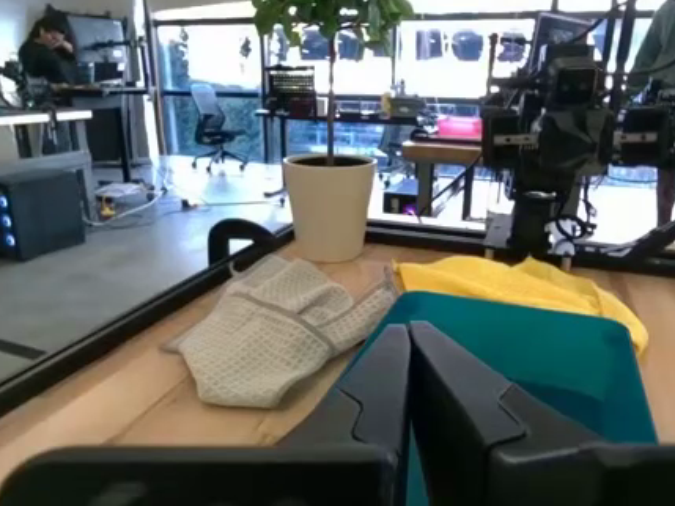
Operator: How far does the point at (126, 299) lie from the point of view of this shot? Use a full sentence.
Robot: The point at (126, 299) appears at a camera distance of 260.6 cm.
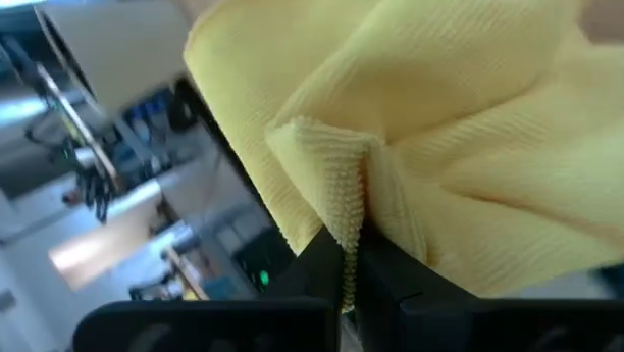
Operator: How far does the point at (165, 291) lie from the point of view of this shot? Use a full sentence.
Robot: The point at (165, 291) appears at a camera distance of 327.2 cm.
